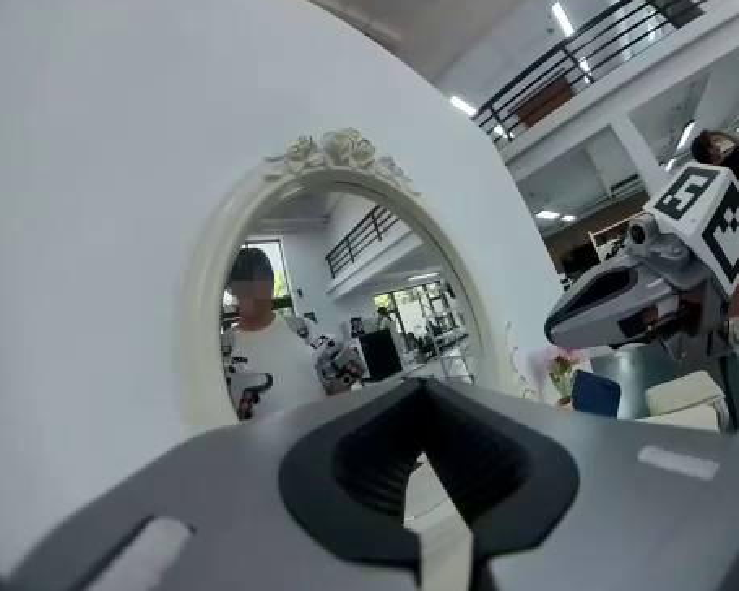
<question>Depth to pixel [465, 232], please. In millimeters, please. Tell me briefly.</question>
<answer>Along the camera's viewing axis, pixel [465, 232] is 528 millimeters out.</answer>
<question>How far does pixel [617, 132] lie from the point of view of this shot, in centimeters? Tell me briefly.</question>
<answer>Pixel [617, 132] is at a depth of 135.7 centimeters.</answer>
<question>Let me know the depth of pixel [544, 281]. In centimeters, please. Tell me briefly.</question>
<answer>The distance between the lens and pixel [544, 281] is 77.1 centimeters.</answer>
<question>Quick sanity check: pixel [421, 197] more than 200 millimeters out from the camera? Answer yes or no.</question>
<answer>Yes</answer>
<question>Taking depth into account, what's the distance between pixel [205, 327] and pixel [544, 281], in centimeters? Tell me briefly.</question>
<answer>A string stretched from pixel [205, 327] to pixel [544, 281] would measure 98.3 centimeters.</answer>
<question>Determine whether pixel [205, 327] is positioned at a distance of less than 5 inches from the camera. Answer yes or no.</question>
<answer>No</answer>
